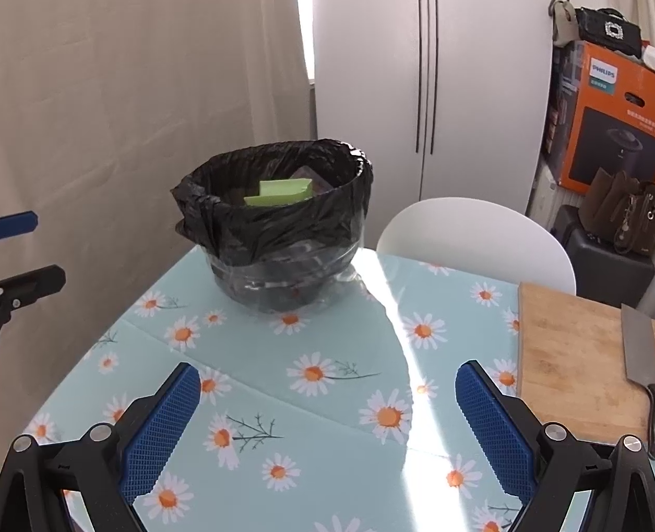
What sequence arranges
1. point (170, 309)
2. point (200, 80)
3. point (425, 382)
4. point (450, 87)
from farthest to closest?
point (450, 87)
point (200, 80)
point (170, 309)
point (425, 382)

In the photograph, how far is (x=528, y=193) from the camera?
3.801 feet

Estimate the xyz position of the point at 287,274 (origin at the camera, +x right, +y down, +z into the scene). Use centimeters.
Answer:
(-4.7, 1.0, 37.8)

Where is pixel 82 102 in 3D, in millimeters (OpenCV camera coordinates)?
(-492, -337, 443)

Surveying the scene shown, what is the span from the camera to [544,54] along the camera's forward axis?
2.617 ft

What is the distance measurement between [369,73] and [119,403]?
135.4 cm

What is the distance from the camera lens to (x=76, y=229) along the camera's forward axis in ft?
1.687

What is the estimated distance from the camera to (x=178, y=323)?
441 millimetres

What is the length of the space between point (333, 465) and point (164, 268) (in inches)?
27.58

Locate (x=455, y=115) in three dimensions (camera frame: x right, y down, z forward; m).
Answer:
(0.514, -0.608, 1.119)

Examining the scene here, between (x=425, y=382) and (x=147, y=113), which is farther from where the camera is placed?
(x=147, y=113)

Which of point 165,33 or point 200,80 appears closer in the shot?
point 165,33

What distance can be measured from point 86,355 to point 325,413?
382 millimetres

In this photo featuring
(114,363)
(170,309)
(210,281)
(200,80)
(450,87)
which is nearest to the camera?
(114,363)

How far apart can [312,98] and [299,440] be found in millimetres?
1381

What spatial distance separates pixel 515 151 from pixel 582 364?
1.065m

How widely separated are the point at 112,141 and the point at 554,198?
1.356 meters

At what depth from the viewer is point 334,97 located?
1276mm

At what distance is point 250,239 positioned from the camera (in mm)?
333

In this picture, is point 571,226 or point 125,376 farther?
point 571,226

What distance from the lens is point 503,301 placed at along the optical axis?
0.443 metres

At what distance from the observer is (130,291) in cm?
68.8

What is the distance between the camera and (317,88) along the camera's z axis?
1279 mm
